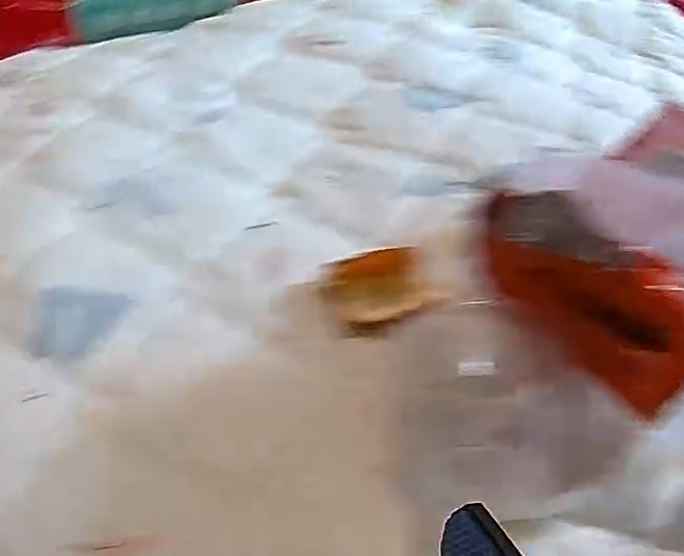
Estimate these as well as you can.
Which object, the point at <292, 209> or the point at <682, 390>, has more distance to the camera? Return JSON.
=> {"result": "point at <292, 209>"}
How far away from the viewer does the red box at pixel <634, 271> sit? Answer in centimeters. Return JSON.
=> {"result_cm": 16.8}
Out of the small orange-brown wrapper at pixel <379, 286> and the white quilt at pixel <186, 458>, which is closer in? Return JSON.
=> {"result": "white quilt"}
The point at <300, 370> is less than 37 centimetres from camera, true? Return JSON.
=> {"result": true}
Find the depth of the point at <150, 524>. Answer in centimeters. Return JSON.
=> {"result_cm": 19.5}
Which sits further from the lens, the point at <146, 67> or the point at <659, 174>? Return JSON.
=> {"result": "point at <146, 67>"}
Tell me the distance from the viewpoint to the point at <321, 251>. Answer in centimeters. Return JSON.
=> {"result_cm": 31.4}
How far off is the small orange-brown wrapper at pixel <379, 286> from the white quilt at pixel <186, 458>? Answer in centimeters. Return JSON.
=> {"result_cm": 11.6}
